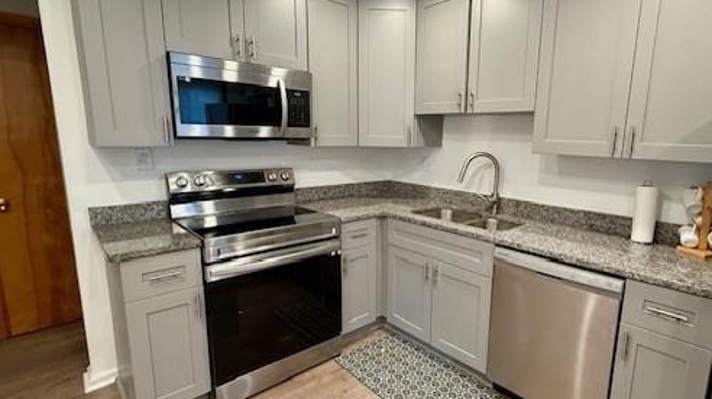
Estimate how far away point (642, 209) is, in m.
1.93
